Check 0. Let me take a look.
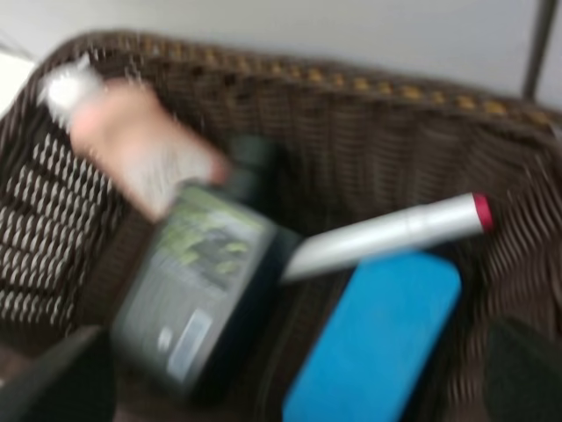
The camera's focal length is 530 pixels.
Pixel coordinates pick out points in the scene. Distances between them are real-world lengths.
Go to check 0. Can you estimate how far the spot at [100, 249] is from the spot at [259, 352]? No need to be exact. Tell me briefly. That's roughly 0.15 meters.
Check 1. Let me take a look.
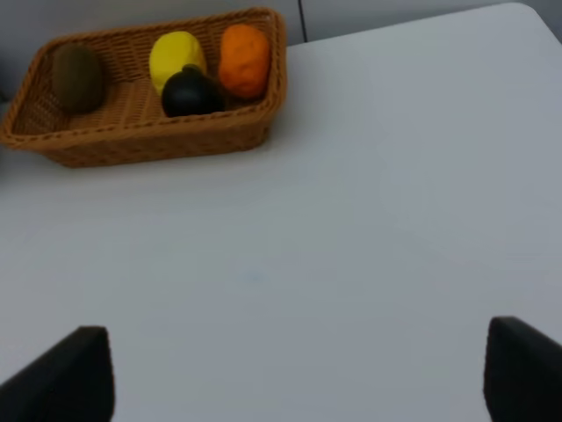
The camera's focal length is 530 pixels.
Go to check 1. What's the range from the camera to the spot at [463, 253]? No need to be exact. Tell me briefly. I'd estimate 0.44 meters.
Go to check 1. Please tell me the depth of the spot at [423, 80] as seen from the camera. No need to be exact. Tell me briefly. Its depth is about 0.59 meters.
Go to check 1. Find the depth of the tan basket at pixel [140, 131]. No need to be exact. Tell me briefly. 0.52 meters.
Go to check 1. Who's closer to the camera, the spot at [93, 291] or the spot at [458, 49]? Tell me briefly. The spot at [93, 291] is nearer the lens.
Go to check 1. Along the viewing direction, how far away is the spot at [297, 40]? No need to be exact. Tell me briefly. The camera is 0.72 meters from the spot at [297, 40].
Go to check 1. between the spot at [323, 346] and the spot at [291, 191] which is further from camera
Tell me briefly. The spot at [291, 191] sits farther back.
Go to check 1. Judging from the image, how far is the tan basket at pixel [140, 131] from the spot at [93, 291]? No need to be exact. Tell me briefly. Somewhere around 0.16 meters.
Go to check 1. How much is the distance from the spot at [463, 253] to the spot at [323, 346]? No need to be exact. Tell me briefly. Close to 0.14 meters.
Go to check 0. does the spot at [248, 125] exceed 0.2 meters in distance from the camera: yes
